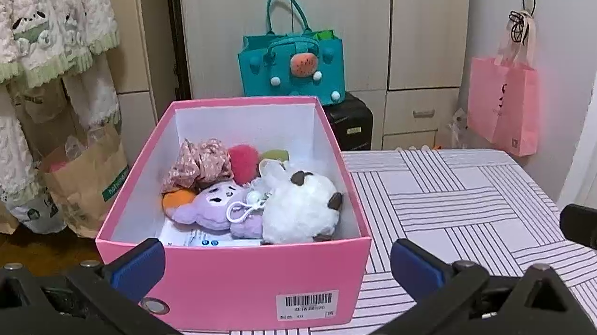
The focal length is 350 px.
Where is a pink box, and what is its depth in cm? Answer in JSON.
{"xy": [233, 284], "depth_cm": 25.2}
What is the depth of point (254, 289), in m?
0.256
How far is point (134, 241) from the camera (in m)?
0.312
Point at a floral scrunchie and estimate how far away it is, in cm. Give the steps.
Location: (202, 163)
Opposite edges: (170, 167), (229, 159)
Apparent size = √((229 - 170)² + (167 - 159)²) = 60 px
Real size ≈ 7.2 cm
Distance from the camera = focal length · real size / apparent size = 350 · 7.2 / 60 = 42.0 cm
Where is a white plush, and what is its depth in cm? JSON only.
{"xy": [304, 208], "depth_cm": 32.7}
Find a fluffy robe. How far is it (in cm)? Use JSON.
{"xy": [34, 24], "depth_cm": 71.2}
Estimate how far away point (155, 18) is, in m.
1.222
